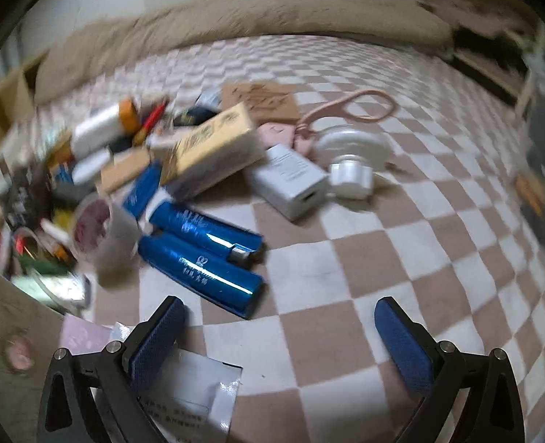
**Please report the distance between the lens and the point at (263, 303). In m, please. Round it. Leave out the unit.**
0.11

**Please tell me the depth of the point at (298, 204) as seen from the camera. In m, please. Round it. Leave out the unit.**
0.13

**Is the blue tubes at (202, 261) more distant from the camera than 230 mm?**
No

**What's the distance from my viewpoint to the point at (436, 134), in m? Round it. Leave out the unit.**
0.21

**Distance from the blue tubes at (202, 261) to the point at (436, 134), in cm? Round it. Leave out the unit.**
29

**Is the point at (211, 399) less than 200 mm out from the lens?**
Yes

